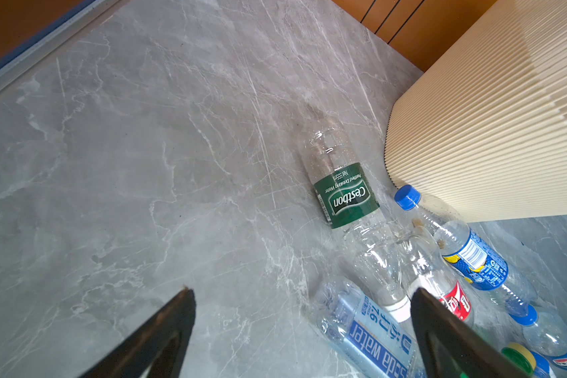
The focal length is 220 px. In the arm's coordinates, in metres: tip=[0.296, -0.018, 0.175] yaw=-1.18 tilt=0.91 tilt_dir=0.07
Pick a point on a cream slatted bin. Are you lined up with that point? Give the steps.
Cream slatted bin: at (511, 125)
Where the gripper would land if lowered straight down: (240, 285)
Gap right in the image ~ 0.217 m
Gap up in the image ~ 0.133 m
Image right, in the arm's axes = (cos(yaw), sin(yaw)) = (cos(-1.18), sin(-1.18)) = (0.381, -0.925)
Image up, in the arm's axes = (-sin(yaw), cos(yaw)) = (0.925, 0.381)
Move = gap right * image right + gap up * image up = 0.217 * (0.381, -0.925) + 0.133 * (0.925, 0.381) = (0.206, -0.150) m
New position = tip + move = (0.296, -0.018) + (0.206, -0.150) = (0.502, -0.168) m
Distance to move = sqrt(0.206**2 + (-0.150)**2) = 0.255 m
Lined up (within 0.02 m)? 0.255 >= 0.02, so no
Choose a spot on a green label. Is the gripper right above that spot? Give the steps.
Green label: at (344, 192)
Where the gripper would land if lowered straight down: (240, 285)
Gap right in the image ~ 0.094 m
Gap up in the image ~ 0.088 m
Image right, in the arm's axes = (cos(yaw), sin(yaw)) = (cos(-1.18), sin(-1.18)) = (0.381, -0.925)
Image up, in the arm's axes = (-sin(yaw), cos(yaw)) = (0.925, 0.381)
Move = gap right * image right + gap up * image up = 0.094 * (0.381, -0.925) + 0.088 * (0.925, 0.381) = (0.117, -0.053) m
New position = tip + move = (0.296, -0.018) + (0.117, -0.053) = (0.413, -0.071) m
Distance to move = sqrt(0.117**2 + (-0.053)**2) = 0.128 m
Lined up (within 0.02 m)? 0.128 >= 0.02, so no
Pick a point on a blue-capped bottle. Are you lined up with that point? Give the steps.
Blue-capped bottle: at (469, 254)
Where the gripper would land if lowered straight down: (240, 285)
Gap right in the image ~ 0.283 m
Gap up in the image ~ 0.030 m
Image right, in the arm's axes = (cos(yaw), sin(yaw)) = (cos(-1.18), sin(-1.18)) = (0.381, -0.925)
Image up, in the arm's axes = (-sin(yaw), cos(yaw)) = (0.925, 0.381)
Move = gap right * image right + gap up * image up = 0.283 * (0.381, -0.925) + 0.030 * (0.925, 0.381) = (0.136, -0.250) m
New position = tip + move = (0.296, -0.018) + (0.136, -0.250) = (0.432, -0.268) m
Distance to move = sqrt(0.136**2 + (-0.250)**2) = 0.285 m
Lined up (within 0.02 m)? 0.285 >= 0.02, so no
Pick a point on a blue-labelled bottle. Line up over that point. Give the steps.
Blue-labelled bottle: at (362, 331)
Where the gripper would land if lowered straight down: (240, 285)
Gap right in the image ~ 0.105 m
Gap up in the image ~ -0.037 m
Image right, in the arm's axes = (cos(yaw), sin(yaw)) = (cos(-1.18), sin(-1.18)) = (0.381, -0.925)
Image up, in the arm's axes = (-sin(yaw), cos(yaw)) = (0.925, 0.381)
Move = gap right * image right + gap up * image up = 0.105 * (0.381, -0.925) + (-0.037) * (0.925, 0.381) = (0.006, -0.111) m
New position = tip + move = (0.296, -0.018) + (0.006, -0.111) = (0.302, -0.129) m
Distance to move = sqrt(0.006**2 + (-0.111)**2) = 0.111 m
Lined up before the move (within 0.02 m)? 0.111 >= 0.02, so no
